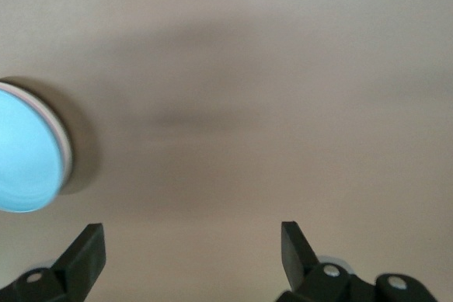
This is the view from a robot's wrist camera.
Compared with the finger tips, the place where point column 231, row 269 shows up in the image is lower.
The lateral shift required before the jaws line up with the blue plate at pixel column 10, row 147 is 28.7cm left.
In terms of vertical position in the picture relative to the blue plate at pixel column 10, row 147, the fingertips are further down.
